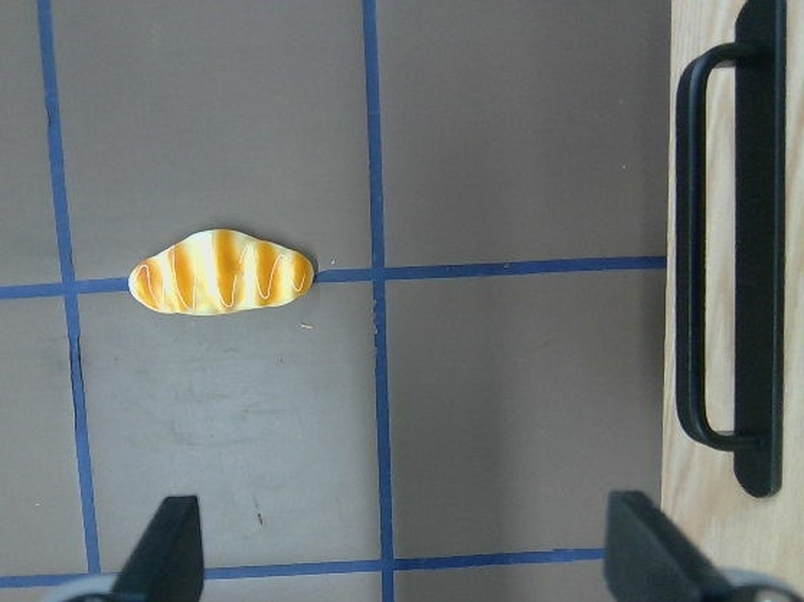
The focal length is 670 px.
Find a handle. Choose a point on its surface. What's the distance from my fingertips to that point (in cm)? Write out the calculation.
Where the fingertips would meet: at (403, 507), depth ≈ 15.9 cm
Handle: at (757, 54), depth ≈ 28.8 cm
Forward = object depth − fingertip depth = 28.8 − 15.9 = 12.9 cm
Right of the fingertips ≈ 16.1 cm
Down from the fingertips ≈ -16.3 cm
Straight-line distance = √(forward² + right² + down²) = √(12.9² + 16.1² + (-16.3)²) = 26.3 cm
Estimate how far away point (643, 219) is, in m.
0.52
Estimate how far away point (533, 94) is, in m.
0.51
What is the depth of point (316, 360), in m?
0.53
